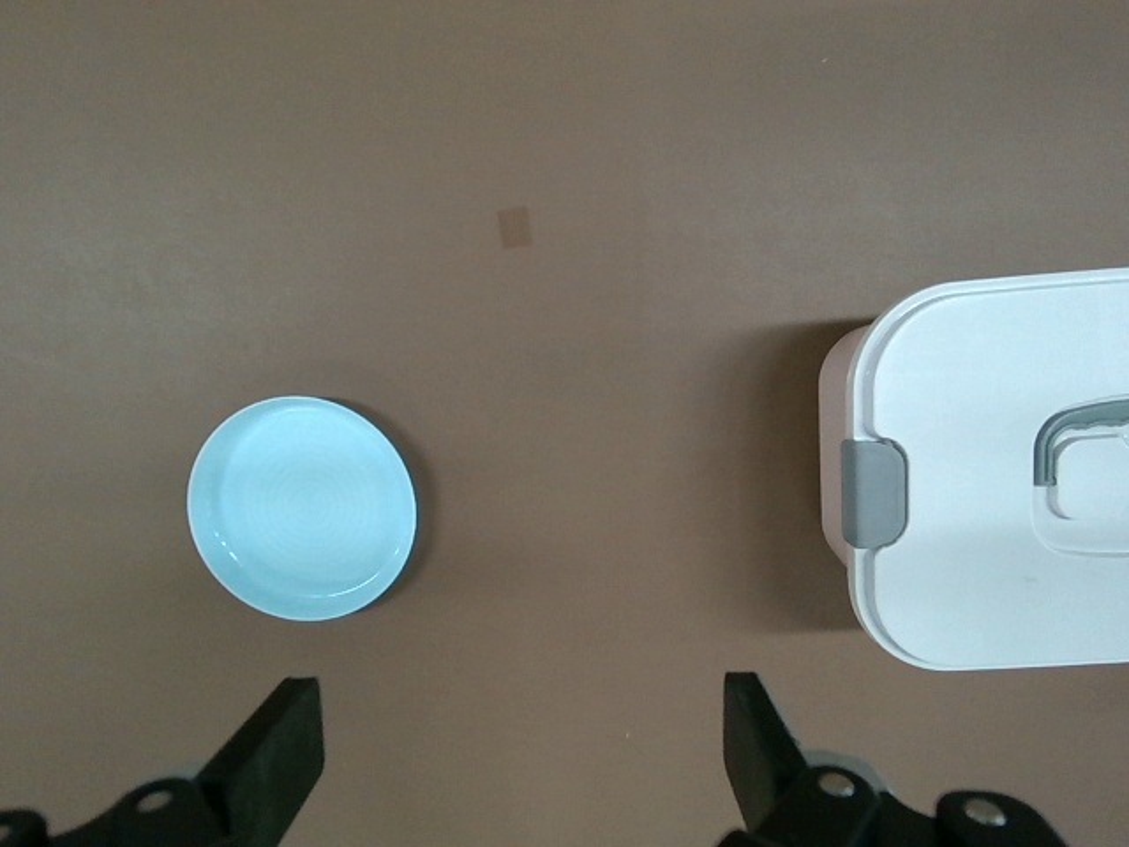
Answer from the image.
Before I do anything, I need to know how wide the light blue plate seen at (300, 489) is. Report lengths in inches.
7.4
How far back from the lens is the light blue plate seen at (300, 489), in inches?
22.1
